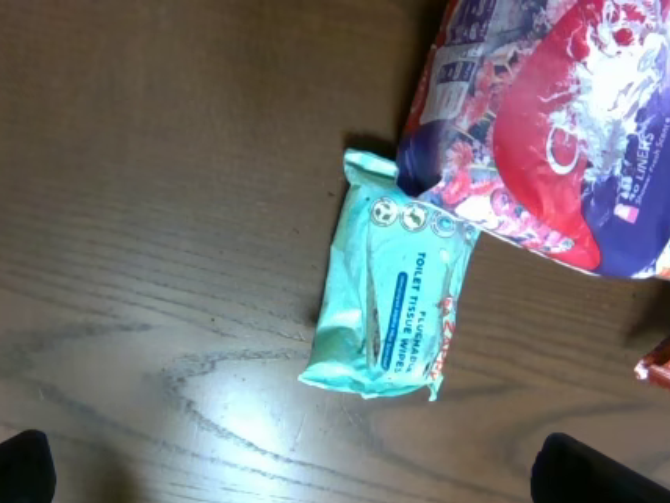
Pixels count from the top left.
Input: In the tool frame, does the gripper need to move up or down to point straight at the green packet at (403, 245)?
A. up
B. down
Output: B
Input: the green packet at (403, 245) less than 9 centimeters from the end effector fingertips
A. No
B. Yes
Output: A
